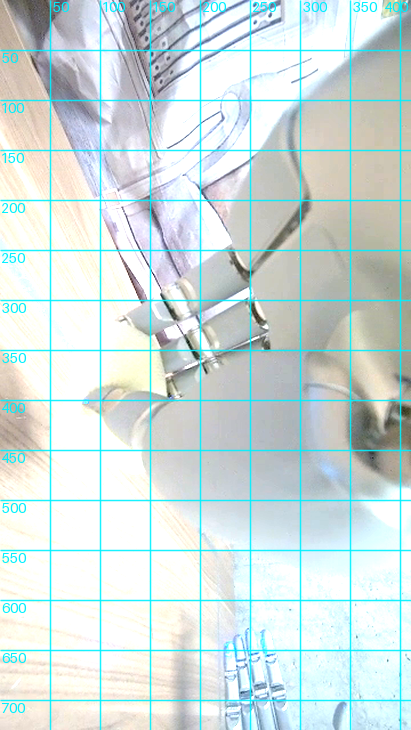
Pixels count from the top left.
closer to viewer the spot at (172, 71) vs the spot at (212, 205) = spot at (172, 71)
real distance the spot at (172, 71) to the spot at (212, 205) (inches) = 6.5
